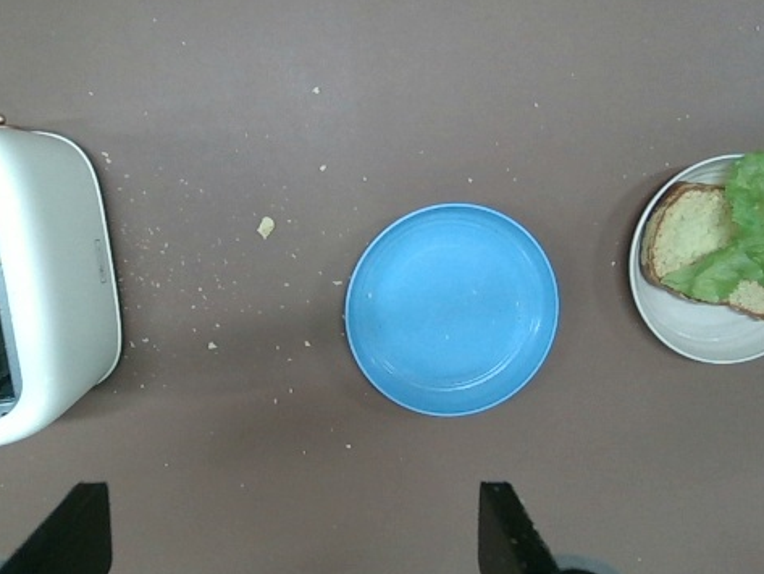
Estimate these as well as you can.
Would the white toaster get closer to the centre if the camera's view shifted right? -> no
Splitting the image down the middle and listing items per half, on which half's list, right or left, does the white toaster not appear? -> right
